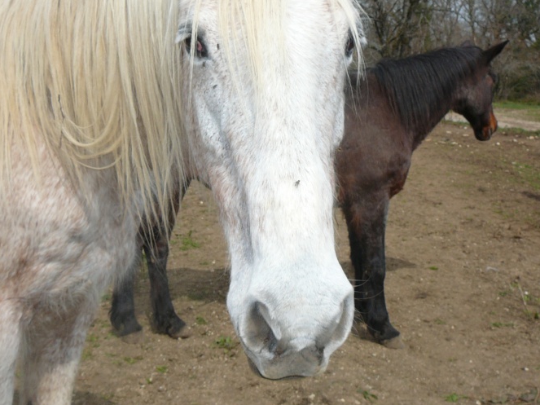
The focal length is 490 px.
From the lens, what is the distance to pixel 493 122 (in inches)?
233

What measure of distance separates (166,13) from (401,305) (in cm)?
412

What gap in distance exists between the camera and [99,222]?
5.60 feet

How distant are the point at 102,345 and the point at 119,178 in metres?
2.91

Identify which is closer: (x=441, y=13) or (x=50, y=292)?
(x=50, y=292)

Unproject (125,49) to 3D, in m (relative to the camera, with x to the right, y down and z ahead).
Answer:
(-0.46, -0.49, 1.56)

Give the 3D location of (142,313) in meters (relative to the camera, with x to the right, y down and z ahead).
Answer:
(-1.24, 1.07, 4.79)

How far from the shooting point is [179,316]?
4.60m

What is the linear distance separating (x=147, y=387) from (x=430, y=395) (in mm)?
2015

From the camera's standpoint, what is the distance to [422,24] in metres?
16.7

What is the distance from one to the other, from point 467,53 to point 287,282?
478cm

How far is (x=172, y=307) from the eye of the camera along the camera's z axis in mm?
4372

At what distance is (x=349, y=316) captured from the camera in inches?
47.5

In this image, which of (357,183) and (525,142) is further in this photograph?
(525,142)

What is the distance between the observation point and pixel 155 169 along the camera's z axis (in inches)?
65.1

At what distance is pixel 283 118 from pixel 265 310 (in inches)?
18.2

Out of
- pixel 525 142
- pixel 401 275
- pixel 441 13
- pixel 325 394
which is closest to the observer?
pixel 325 394

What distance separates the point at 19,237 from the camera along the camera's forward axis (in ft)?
5.07

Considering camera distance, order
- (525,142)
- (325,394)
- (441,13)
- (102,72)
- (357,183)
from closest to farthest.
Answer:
1. (102,72)
2. (325,394)
3. (357,183)
4. (525,142)
5. (441,13)

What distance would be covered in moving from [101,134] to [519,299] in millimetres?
4686

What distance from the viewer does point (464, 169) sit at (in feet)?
31.4

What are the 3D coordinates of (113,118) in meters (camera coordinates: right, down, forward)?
(-0.51, -0.27, 1.59)

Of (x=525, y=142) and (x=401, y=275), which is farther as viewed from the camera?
(x=525, y=142)
